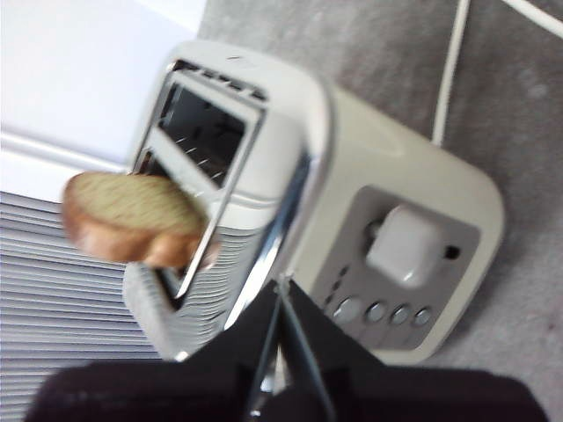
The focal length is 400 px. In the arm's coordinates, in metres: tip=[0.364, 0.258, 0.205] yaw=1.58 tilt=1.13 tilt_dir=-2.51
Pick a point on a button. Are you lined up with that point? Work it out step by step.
Button: pixel (405, 247)
Spot straight below the gripper: (524, 342)
Offset right in the picture ≈ 0.015 m (measured parallel to the ground, though from here the point appears left of the landing spot)
Offset up in the picture ≈ 0.022 m
Picture right, in the arm's axes = (cos(yaw), sin(yaw)) = (cos(1.58), sin(1.58)) = (-0.009, 1.000)
Picture up, in the arm's axes = (-sin(yaw), cos(yaw)) = (-1.000, -0.009)
Move = offset right * picture right + offset up * picture up = 0.015 * (-0.009, 1.000) + 0.022 * (-1.000, -0.009) = (-0.022, 0.015) m
Target = tip + move = (0.364, 0.258) + (-0.022, 0.015) = (0.342, 0.273) m
Distance to move = sqrt((-0.022)^2 + 0.015^2) = 0.027 m
Lined up (within 0.02 m)? 0.027 >= 0.02, so no
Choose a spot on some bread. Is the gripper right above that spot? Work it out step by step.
Bread: pixel (133, 216)
Spot straight below the gripper: (524, 342)
Offset right in the picture ≈ -0.108 m
Offset up in the picture ≈ 0.057 m
Picture right, in the arm's axes = (cos(yaw), sin(yaw)) = (cos(1.58), sin(1.58)) = (-0.009, 1.000)
Picture up, in the arm's axes = (-sin(yaw), cos(yaw)) = (-1.000, -0.009)
Move = offset right * picture right + offset up * picture up = -0.108 * (-0.009, 1.000) + 0.057 * (-1.000, -0.009) = (-0.056, -0.109) m
Target = tip + move = (0.364, 0.258) + (-0.056, -0.109) = (0.308, 0.149) m
Distance to move = sqrt((-0.056)^2 + (-0.109)^2) = 0.123 m
Lined up (within 0.02 m)? 0.123 >= 0.02, so no
